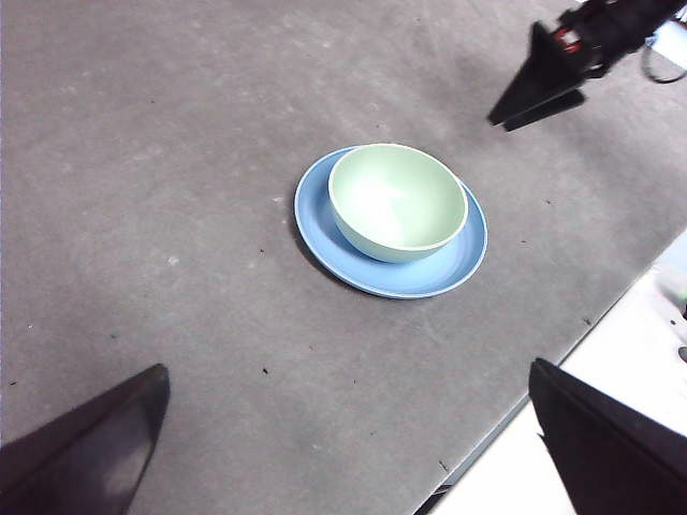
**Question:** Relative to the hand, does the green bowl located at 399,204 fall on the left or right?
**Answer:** Right.

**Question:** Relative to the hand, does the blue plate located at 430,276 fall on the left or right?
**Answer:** Right.

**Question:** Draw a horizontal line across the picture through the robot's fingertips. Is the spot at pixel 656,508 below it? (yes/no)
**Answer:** Yes.

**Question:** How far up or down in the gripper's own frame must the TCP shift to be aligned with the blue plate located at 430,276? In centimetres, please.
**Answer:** 11.2 cm down.

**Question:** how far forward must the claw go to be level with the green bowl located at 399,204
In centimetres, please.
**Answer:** 40.5 cm.

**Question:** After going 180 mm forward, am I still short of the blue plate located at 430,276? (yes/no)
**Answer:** Yes.

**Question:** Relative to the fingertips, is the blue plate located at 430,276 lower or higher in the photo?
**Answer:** Higher.

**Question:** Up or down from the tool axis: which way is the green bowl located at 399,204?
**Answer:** Down.

